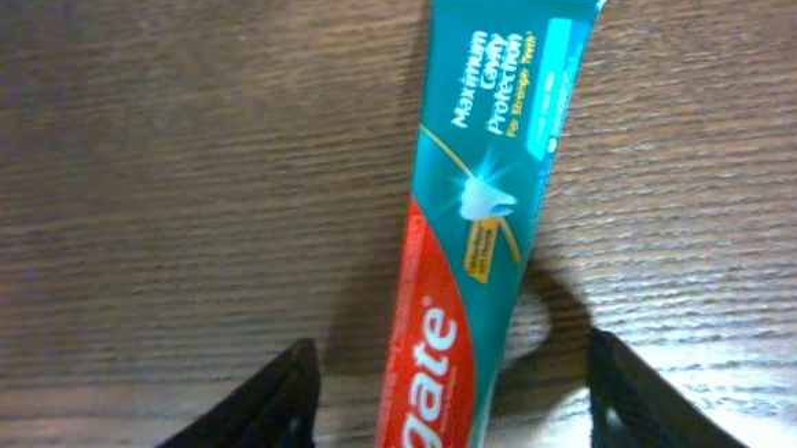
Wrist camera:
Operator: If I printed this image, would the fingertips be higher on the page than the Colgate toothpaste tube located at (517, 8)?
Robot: no
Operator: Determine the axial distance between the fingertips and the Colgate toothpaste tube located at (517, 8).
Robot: 0.9 in
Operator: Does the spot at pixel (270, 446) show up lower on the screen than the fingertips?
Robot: yes
